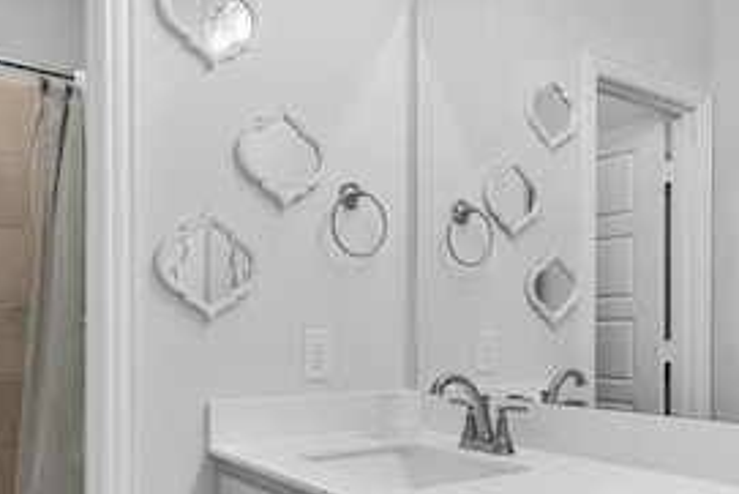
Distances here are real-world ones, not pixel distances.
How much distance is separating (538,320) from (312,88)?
2.43ft

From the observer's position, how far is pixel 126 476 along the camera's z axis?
1.40 meters

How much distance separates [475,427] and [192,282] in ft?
2.17

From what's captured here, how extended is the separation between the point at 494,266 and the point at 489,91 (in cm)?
40

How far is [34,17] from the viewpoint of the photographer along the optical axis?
2865mm

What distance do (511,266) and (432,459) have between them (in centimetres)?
46

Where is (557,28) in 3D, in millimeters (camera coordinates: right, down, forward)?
(392, -436, 1533)

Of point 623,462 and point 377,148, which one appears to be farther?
point 377,148

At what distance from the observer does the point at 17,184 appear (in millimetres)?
2836

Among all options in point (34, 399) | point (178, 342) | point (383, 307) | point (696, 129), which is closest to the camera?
point (696, 129)

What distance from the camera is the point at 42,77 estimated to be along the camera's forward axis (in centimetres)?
267

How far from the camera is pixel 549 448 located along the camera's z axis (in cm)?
143

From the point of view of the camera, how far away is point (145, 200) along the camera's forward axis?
150 cm

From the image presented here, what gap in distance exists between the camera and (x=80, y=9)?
9.64ft

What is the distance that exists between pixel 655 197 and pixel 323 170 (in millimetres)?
760

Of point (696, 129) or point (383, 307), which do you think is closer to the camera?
point (696, 129)

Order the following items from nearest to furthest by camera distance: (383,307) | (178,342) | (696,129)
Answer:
(696,129)
(178,342)
(383,307)

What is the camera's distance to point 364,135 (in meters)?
1.80

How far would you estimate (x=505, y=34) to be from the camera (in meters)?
1.67

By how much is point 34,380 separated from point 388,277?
1263 mm

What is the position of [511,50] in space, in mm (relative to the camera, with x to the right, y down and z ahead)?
(321, -422, 1654)

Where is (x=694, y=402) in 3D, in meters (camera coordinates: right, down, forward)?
(0.56, 0.27, 1.18)

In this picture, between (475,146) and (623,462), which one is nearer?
(623,462)
